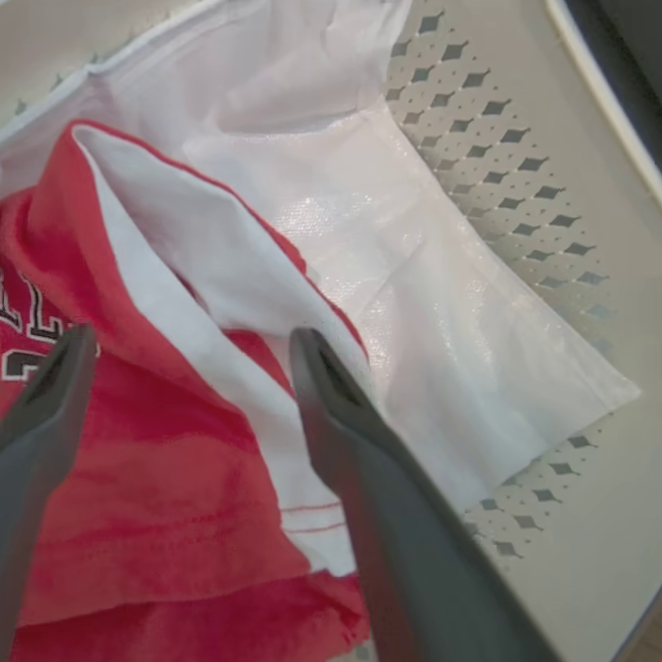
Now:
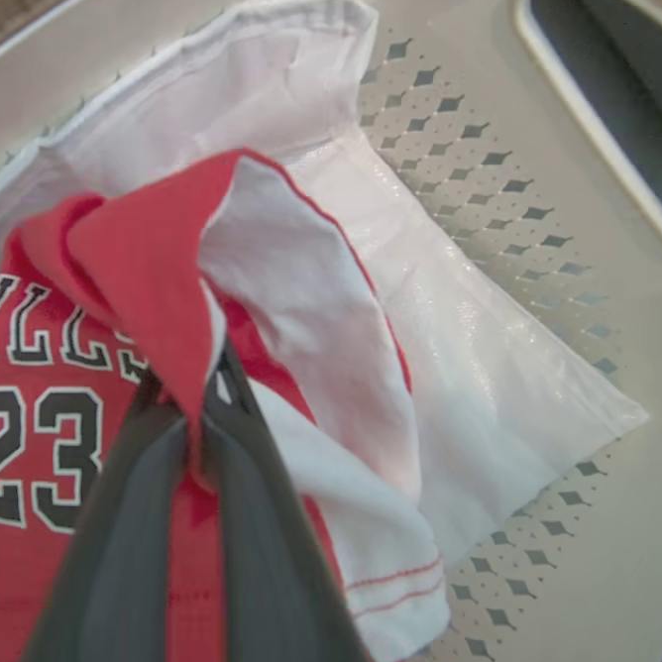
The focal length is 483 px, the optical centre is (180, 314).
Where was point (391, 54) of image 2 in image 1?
[423, 26]
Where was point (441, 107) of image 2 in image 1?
[466, 82]
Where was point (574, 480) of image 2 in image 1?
[565, 452]
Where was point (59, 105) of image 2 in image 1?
[112, 32]
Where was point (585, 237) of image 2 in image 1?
[592, 216]
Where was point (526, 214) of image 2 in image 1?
[539, 193]
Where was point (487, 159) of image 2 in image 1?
[505, 136]
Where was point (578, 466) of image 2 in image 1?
[570, 439]
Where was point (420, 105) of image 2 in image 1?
[446, 80]
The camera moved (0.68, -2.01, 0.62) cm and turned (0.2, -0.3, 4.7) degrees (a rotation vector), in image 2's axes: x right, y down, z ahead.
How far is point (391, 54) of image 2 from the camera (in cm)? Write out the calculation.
Same point in image 1: (423, 26)
Lens distortion: too large to triangulate
Estimated depth ≈ 15.9 cm
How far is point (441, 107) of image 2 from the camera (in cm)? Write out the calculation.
Same point in image 1: (466, 82)
Lens distortion: small
With the camera's turn undone = (466, 82) rotated by (-0.2, 0.3, -4.7) degrees = (449, 61)
Shift in y = 61 − 107 = -46 px
Pixels from centre = 61 − 314 = -253 px
Depth = (focal length × move down − pixels from centre × move ahead) ÷ shift = (483 × (-2.01) − (-253) × 0.62) ÷ (-46) = (-970.83 − (-156.86)) ÷ (-46) = -813.97 ÷ (-46) = 17.7 cm
